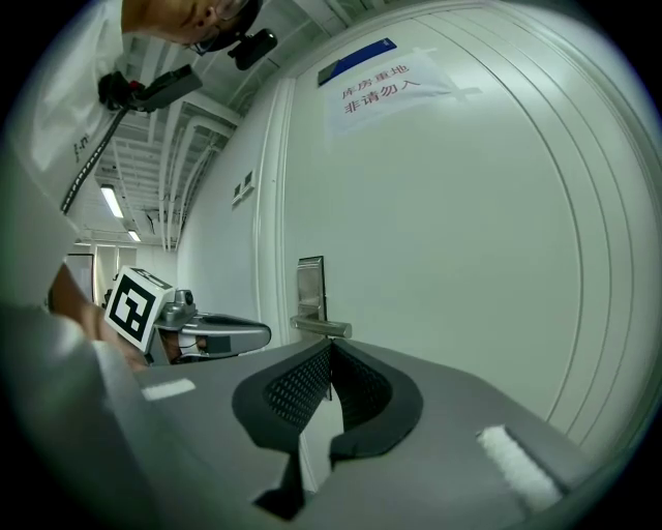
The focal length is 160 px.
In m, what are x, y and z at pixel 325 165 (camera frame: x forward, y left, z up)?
(0.321, 0.015, 0.224)

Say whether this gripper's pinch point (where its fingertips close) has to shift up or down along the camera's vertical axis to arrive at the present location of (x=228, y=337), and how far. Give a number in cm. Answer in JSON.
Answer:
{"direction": "down", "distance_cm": 3.1}

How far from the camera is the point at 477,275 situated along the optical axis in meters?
0.159

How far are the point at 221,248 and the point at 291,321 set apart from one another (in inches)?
26.11

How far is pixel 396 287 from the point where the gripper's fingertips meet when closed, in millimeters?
162

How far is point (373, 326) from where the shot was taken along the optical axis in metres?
0.246

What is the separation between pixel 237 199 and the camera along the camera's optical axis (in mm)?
587

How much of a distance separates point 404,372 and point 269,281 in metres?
0.393

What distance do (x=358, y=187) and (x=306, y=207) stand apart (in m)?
0.133

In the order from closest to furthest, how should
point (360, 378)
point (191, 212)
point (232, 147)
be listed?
point (360, 378) < point (232, 147) < point (191, 212)

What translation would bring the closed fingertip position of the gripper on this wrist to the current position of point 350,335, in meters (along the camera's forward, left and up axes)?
(0.115, -0.034, -0.056)

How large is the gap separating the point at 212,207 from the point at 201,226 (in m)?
0.392

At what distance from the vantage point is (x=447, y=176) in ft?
0.592

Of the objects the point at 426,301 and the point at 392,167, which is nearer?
the point at 426,301

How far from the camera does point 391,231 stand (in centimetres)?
23.4

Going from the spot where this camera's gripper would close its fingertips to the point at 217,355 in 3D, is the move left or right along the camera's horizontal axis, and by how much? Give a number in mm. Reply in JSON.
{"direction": "left", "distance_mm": 120}

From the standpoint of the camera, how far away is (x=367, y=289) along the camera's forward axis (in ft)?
0.840

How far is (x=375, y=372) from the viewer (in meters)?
0.064

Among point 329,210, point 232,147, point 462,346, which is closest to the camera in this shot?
point 462,346

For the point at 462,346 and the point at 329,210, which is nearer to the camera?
the point at 462,346

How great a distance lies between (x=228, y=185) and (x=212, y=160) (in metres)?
0.938

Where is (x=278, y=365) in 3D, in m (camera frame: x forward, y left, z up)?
(0.067, 0.026, -0.051)

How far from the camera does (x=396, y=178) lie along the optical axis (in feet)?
0.749

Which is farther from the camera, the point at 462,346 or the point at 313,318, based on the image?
the point at 313,318

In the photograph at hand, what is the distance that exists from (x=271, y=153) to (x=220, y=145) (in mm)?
1084

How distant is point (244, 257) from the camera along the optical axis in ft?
1.725

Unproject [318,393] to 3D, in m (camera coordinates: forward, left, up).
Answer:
(0.083, 0.009, -0.084)
